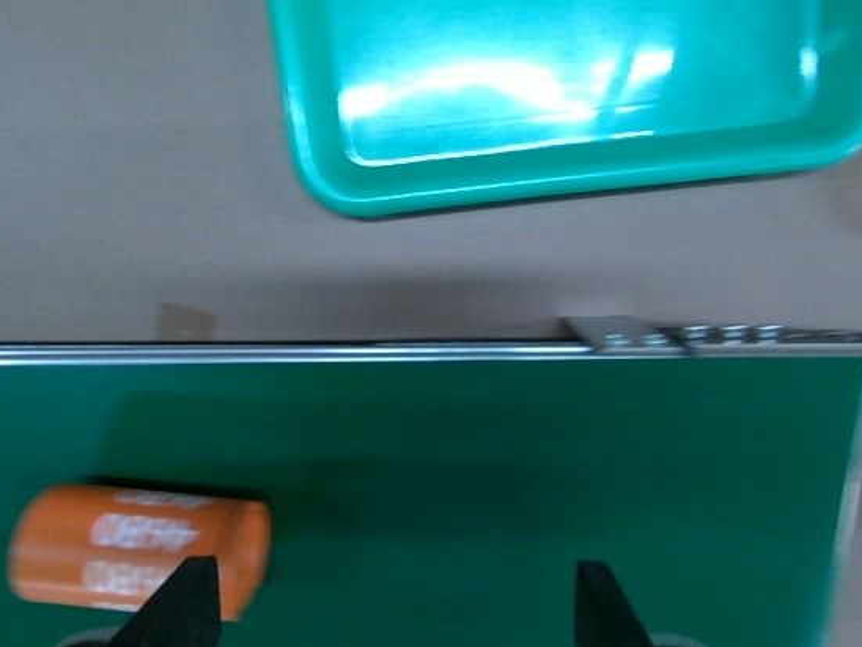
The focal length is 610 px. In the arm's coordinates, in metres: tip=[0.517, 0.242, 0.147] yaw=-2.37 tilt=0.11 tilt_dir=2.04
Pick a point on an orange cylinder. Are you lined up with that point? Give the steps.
Orange cylinder: pixel (90, 545)
Going straight down, the gripper lands at: (420, 458)
Error right in the image ≈ -0.122 m
Error up in the image ≈ -0.024 m
Image right, in the arm's axes = (cos(yaw), sin(yaw)) = (cos(-2.37), sin(-2.37)) = (-0.717, -0.697)
Image up, in the arm's axes = (-sin(yaw), cos(yaw)) = (0.697, -0.717)
Move = error right · image right + error up · image up = -0.122 · (-0.717, -0.697) + (-0.024) · (0.697, -0.717) = (0.071, 0.102) m
Goal = tip + move = (0.517, 0.242) + (0.071, 0.102) = (0.588, 0.344) m
Distance to move = √(0.071² + 0.102²) = 0.124 m
Lined up (within 0.02 m)? 0.124 ≥ 0.02, so no
